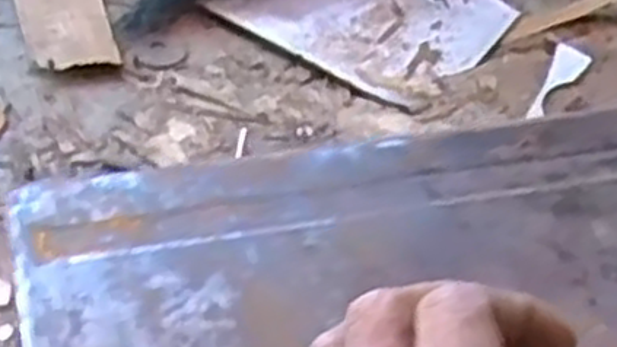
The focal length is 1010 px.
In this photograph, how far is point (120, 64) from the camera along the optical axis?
37.61 inches

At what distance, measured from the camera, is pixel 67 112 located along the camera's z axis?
910 mm

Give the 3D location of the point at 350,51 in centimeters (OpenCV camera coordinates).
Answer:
(3.9, -11.6, 97.6)

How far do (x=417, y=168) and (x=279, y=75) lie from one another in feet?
1.87

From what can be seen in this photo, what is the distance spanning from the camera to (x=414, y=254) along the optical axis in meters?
0.38

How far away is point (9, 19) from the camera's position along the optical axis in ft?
3.22

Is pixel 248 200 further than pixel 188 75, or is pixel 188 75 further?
pixel 188 75

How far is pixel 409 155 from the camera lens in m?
0.42

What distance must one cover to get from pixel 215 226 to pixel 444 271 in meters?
0.09

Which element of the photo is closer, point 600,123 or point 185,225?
point 185,225

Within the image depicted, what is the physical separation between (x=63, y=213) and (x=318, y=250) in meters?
0.10

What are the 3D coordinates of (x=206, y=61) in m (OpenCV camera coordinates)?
(-0.099, -0.109, 0.980)

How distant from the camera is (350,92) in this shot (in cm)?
95.7

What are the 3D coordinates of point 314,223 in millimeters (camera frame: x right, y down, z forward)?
(2, 19, 386)

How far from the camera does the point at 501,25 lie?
3.447 feet

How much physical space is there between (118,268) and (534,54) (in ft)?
2.39

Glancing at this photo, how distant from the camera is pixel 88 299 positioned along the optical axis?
35.0 cm

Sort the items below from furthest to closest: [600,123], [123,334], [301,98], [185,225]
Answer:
[301,98] > [600,123] > [185,225] > [123,334]

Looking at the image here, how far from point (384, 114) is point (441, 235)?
55.5cm

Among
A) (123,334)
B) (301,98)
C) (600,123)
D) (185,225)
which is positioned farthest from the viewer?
(301,98)

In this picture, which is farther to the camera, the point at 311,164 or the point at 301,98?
the point at 301,98

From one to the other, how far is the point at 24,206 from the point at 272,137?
1.803ft

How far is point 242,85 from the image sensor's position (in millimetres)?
959
